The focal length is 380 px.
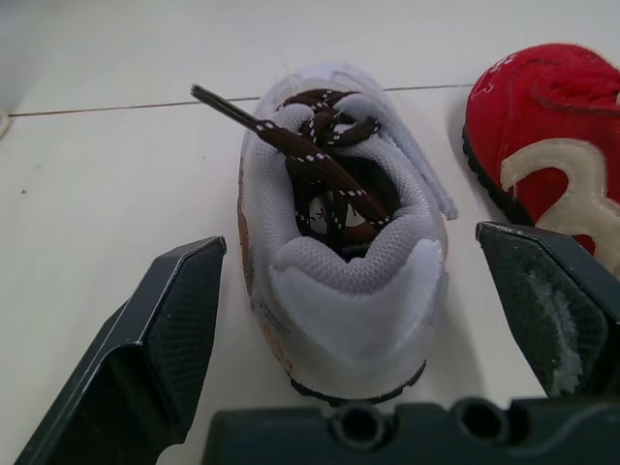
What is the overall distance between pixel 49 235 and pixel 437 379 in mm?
160

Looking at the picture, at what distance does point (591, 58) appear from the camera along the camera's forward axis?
5.73 inches

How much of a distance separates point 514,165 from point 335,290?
0.104m

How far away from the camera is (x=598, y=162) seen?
11.8cm

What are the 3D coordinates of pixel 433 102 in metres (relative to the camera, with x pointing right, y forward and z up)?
(0.065, 0.204, 0.070)

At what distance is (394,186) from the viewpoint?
0.092 meters

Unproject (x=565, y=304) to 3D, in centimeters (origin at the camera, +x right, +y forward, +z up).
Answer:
(4.5, 6.7, -1.3)

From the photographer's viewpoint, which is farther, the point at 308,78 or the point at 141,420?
the point at 308,78

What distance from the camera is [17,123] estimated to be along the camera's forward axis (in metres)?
0.207

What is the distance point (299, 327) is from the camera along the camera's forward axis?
7.8 centimetres

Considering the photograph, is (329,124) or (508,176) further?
(508,176)

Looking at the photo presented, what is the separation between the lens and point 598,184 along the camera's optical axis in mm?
117

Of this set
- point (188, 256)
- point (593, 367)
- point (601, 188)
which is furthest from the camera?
point (601, 188)

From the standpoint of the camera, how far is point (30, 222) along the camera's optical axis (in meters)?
0.161

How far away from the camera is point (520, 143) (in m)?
0.139

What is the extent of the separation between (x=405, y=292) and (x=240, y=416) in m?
0.038

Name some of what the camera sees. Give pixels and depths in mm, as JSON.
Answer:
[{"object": "little white shoe", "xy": [344, 292], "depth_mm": 74}, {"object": "red shoe", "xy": [558, 146], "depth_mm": 126}]

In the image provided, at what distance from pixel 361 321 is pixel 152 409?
0.135ft
